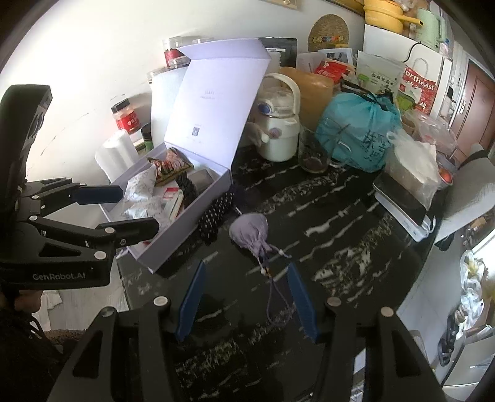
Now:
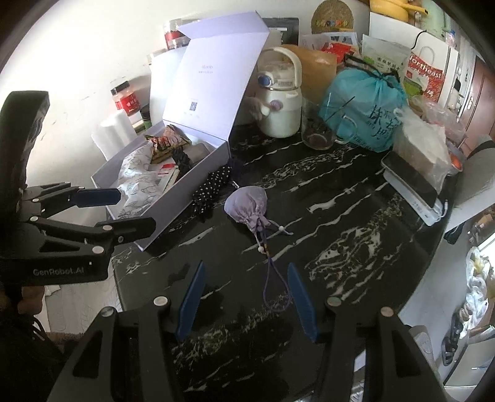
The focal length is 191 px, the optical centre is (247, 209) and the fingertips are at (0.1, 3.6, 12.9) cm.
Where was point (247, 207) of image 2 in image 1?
[251, 234]
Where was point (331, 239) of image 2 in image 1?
[325, 260]
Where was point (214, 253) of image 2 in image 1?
[221, 275]
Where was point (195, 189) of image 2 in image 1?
[200, 215]
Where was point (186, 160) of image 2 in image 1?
[190, 186]
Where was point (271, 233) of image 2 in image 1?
[271, 256]
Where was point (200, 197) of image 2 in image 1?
[206, 223]
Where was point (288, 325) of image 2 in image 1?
[289, 337]
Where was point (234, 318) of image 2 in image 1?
[241, 332]
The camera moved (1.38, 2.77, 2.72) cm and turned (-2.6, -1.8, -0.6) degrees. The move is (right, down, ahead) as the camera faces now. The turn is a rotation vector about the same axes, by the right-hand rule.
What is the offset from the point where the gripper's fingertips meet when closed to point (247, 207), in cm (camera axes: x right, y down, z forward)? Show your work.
In image 1: (251, 234)
Lens distortion: small
Without the rotation = (251, 234) rotated by (2.6, 1.8, 0.6) degrees = (257, 225)
Disparity in y = 225 - 207 = 18 px
Pixels from centre = 225 - 209 = 16 px
Depth = (focal length · move down - pixels from centre · move ahead) / disparity = (191 · 2.77 - 16 · 2.72) / 18 = (529.07 - 43.52) / 18 = 485.55 / 18 = 27.0 cm
Right of the camera ≈ 0.1 cm
Down from the camera ≈ -0.4 cm
From the fingertips = (right, down, depth) - fingertips = (0.1, -0.4, 27.0) - (0.1, 3.6, 12.9) = (0.0, -4.0, 14.1) cm
Between the fingers? no
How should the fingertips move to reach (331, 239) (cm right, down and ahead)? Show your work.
In image 1: (325, 260)
Lens distortion: too large to triangulate
Estimated depth ≈ 25.1 cm
Right of the camera ≈ 12.0 cm
Down from the camera ≈ 4.2 cm
From the fingertips = (right, down, depth) - fingertips = (12.0, 4.2, 25.1) - (0.1, 3.6, 12.9) = (11.9, 0.6, 12.2) cm
Between the fingers? no
